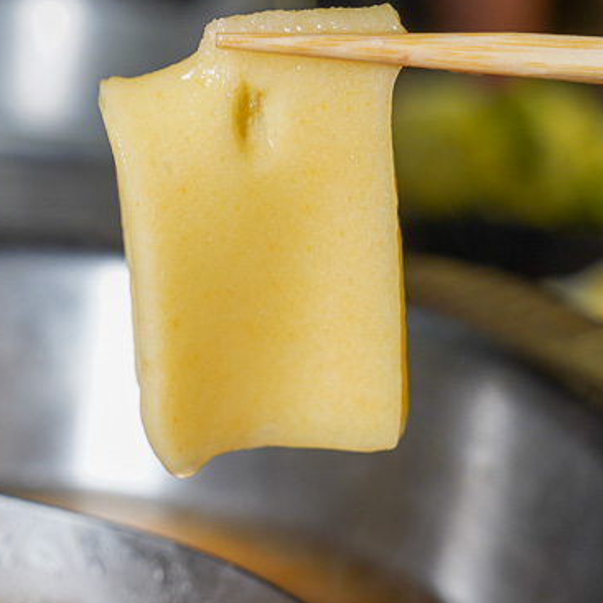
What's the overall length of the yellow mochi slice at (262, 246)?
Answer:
75 millimeters
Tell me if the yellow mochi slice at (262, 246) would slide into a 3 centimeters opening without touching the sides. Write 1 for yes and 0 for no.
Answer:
0
